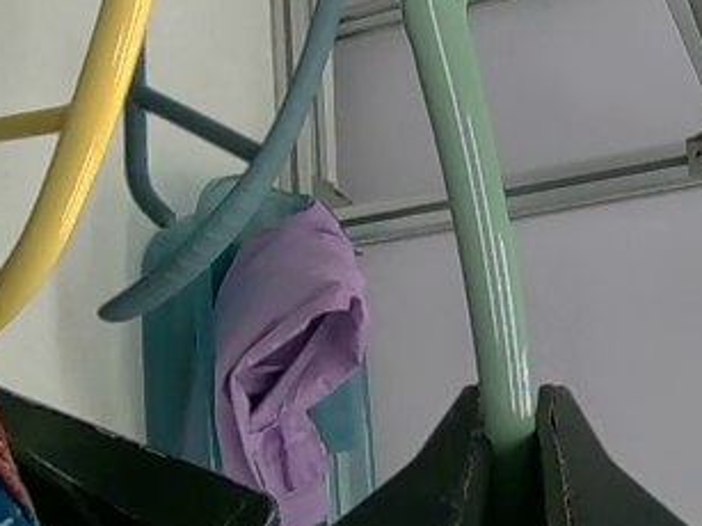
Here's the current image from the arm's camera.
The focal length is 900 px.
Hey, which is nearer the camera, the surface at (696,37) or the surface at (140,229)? The surface at (696,37).
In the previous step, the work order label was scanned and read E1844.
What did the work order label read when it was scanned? It read E1844.
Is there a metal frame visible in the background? Yes, there is.
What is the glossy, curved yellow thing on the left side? It looks like part of a yellow plastic hanger.
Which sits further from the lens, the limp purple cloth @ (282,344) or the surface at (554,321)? The surface at (554,321).
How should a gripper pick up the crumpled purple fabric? Pinch one of its loose folds gently and lift slowly so it doesn't snag on anything nearby.
